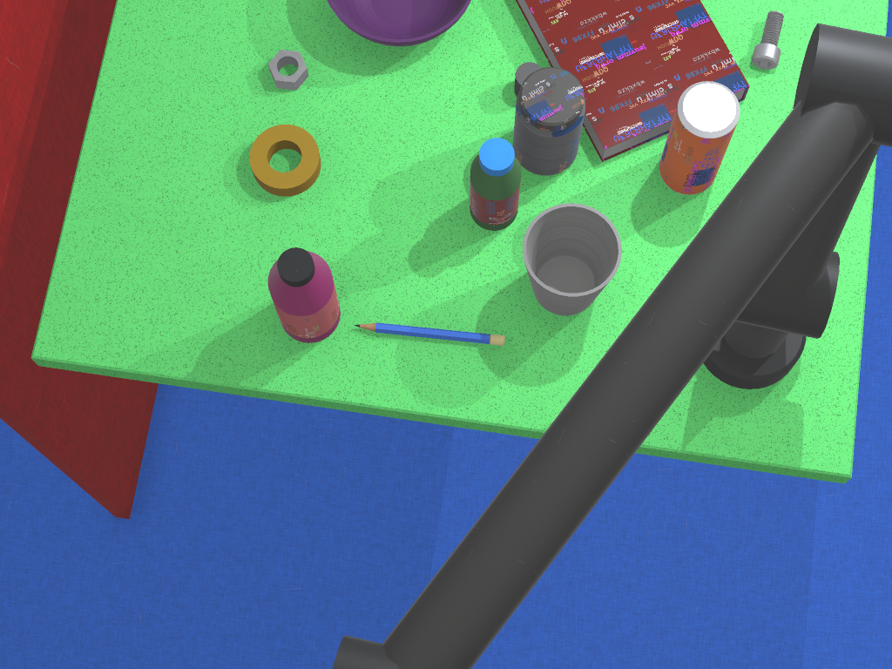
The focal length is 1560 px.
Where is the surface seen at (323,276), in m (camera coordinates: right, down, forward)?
(-0.103, -0.049, 1.306)

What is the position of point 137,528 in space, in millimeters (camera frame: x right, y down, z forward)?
(-431, 270, 2172)

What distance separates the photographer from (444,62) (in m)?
1.479

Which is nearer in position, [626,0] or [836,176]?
[836,176]

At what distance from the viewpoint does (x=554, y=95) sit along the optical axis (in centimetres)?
134.5

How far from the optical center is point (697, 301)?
3.301 feet

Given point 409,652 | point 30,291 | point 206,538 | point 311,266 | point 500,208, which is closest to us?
point 409,652

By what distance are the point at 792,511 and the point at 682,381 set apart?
122.6 centimetres

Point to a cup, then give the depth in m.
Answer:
[571, 256], 1.416 m

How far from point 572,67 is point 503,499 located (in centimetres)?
57.3

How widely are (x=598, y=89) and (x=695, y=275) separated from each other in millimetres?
466

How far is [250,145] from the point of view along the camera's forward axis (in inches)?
57.29

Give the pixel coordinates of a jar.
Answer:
(548, 121)

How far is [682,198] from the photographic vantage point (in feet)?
4.711

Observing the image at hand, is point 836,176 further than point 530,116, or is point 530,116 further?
point 530,116

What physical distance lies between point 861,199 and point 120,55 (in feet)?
2.327

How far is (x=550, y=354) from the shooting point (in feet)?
4.571

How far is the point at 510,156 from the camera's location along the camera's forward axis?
4.318 feet

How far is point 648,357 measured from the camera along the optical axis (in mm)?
1001
